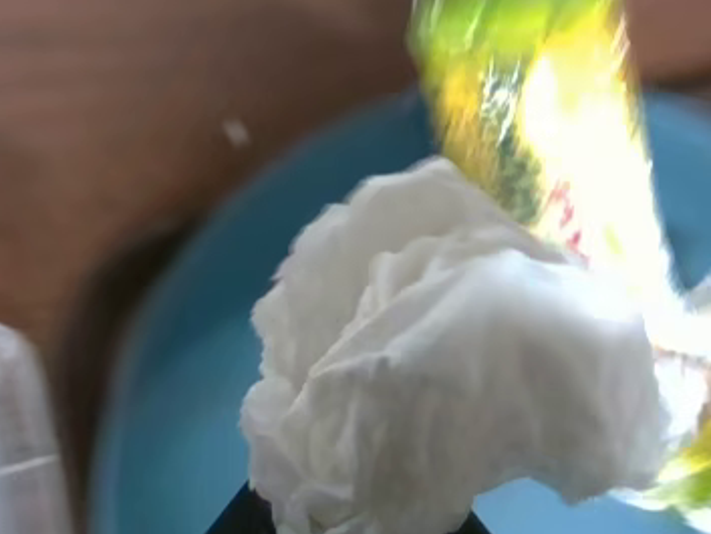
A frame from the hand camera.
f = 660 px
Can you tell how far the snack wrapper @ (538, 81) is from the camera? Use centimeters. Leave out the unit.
14.7
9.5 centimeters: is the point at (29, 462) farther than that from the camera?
Yes
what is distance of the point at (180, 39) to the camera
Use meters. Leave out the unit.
0.221
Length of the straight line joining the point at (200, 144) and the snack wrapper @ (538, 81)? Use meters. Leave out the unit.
0.114
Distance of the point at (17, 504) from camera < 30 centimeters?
Yes
